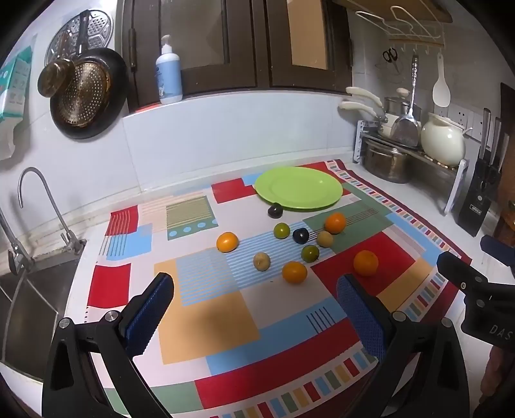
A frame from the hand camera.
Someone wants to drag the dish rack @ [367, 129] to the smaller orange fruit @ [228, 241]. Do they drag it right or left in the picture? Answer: left
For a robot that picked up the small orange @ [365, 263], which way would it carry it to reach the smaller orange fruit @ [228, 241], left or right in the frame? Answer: left
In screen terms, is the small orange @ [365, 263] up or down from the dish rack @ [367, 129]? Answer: down
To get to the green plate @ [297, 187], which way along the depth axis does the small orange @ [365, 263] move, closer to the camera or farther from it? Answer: farther
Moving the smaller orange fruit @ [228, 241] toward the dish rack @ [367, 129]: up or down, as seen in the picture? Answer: up
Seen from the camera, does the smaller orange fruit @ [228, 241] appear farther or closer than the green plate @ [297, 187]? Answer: closer
